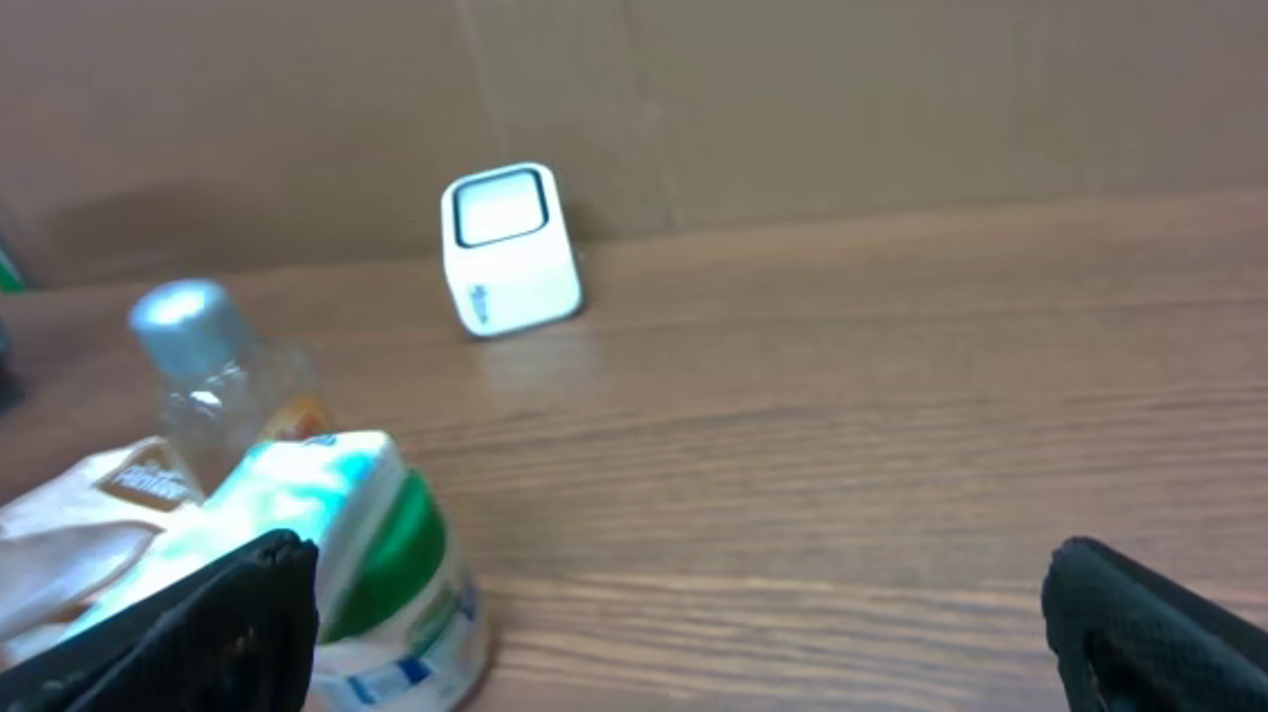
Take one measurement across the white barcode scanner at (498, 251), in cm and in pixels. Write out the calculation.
Physical size ≈ 8.9 cm
Edge pixels: (443, 265), (565, 235)
Size in the image = √((565 - 443)² + (265 - 235)²) = 126 px
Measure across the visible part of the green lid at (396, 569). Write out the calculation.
Physical size ≈ 2.4 cm
Edge pixels: (365, 553), (425, 584)
Size in the image = √((425 - 365)² + (584 - 553)²) = 68 px
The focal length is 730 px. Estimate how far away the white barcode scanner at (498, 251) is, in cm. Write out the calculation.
Distance = focal length × physical size / size in the image = 730 × 8.9 / 126 = 51.6 cm
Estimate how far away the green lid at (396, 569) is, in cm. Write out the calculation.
Distance = focal length × physical size / size in the image = 730 × 2.4 / 68 = 25.8 cm
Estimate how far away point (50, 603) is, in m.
0.337
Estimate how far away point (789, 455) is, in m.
0.373
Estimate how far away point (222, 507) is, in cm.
23.8
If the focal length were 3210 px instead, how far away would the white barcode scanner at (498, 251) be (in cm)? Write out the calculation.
Distance = focal length × physical size / size in the image = 3210 × 8.9 / 126 = 226.7 cm
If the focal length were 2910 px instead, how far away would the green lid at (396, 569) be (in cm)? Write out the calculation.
Distance = focal length × physical size / size in the image = 2910 × 2.4 / 68 = 102.7 cm
